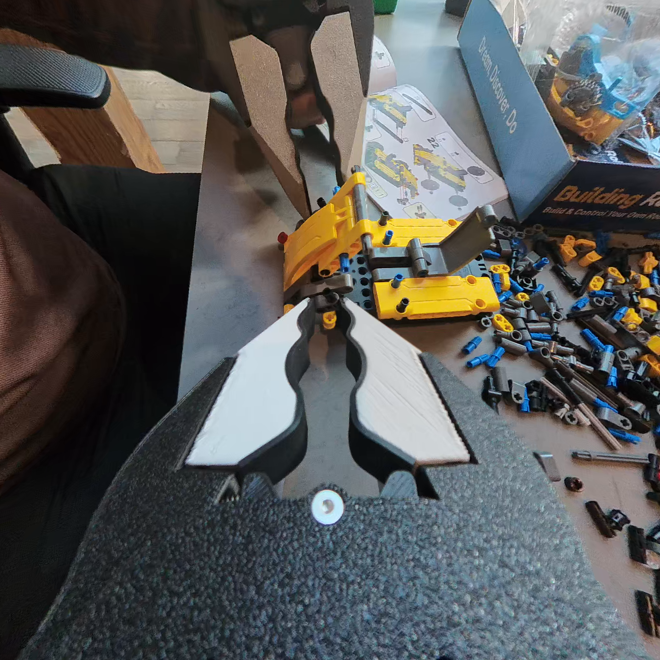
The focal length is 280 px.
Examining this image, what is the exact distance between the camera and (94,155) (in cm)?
75.2

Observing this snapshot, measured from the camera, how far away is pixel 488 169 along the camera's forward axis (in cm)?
26.3

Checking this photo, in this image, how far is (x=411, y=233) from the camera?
18.1 cm

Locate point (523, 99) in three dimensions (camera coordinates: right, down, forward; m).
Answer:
(0.164, -0.195, 0.235)

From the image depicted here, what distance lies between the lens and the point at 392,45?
0.352 m

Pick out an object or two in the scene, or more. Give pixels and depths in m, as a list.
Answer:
- open instruction booklet [428,150]: 0.265 m
- blue box [518,118]: 0.241 m

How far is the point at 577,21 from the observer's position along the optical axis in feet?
0.834

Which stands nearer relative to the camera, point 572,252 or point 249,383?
point 249,383

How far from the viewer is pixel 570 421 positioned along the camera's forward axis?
0.167m

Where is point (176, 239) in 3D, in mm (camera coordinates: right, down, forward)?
(-196, -116, 355)

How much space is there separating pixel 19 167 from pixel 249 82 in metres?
0.446

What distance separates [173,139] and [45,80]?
3.971ft

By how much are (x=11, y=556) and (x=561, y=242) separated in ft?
1.592

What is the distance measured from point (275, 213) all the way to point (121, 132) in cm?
83.4

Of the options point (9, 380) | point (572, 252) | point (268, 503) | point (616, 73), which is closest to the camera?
point (268, 503)

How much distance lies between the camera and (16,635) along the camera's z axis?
0.628 ft

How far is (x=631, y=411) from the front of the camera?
0.554 ft

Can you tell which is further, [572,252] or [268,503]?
[572,252]
